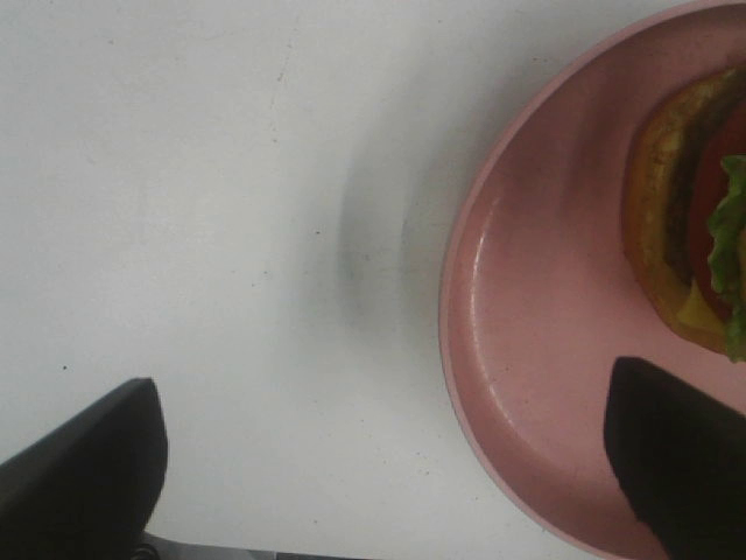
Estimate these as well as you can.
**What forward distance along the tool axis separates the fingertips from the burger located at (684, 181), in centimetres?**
Along the gripper's pointing direction, the burger located at (684, 181) lies ahead of the fingertips by 8.3 cm.

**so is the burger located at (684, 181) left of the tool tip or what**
No.

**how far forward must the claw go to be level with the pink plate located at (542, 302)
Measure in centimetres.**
Along the gripper's pointing direction, the pink plate located at (542, 302) lies ahead of the fingertips by 10.7 cm.

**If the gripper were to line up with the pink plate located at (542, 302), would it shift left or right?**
With the gripper as reference, the pink plate located at (542, 302) sits to the right.

